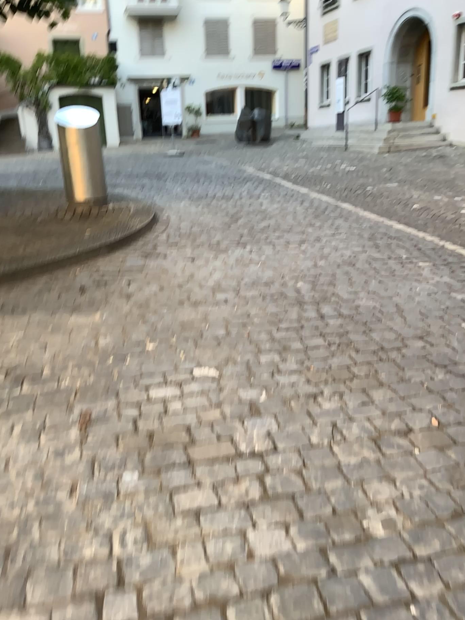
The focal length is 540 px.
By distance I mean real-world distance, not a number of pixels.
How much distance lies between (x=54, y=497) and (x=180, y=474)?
0.46m

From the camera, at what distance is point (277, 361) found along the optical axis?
3.01m

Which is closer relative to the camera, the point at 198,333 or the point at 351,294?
the point at 198,333

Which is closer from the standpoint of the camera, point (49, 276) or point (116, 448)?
point (116, 448)

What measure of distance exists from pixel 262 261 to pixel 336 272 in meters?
0.66

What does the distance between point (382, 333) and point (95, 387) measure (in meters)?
1.79

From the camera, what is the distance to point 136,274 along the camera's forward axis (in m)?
4.36

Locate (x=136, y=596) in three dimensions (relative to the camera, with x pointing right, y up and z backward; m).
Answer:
(-0.27, -0.82, -1.55)

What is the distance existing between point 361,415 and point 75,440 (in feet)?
4.19

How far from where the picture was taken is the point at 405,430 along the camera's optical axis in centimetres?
241

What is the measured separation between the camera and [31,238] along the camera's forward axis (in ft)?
15.7

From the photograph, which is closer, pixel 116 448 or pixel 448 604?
pixel 448 604

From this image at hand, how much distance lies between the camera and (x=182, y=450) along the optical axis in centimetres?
222

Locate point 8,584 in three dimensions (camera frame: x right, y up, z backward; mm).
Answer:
(-652, -799, -1587)

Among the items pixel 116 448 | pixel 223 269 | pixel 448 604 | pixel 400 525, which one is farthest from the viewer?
pixel 223 269

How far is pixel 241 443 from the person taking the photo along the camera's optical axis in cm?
228

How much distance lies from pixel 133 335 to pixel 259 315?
86 centimetres

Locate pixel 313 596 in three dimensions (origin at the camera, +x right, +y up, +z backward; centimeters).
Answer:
(23, -82, -157)

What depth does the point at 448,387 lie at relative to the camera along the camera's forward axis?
2.80 m

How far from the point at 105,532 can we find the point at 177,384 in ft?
3.40

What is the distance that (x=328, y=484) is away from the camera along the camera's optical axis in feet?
6.71

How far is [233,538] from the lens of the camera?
1775 millimetres

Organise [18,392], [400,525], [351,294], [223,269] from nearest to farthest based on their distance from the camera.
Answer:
[400,525], [18,392], [351,294], [223,269]
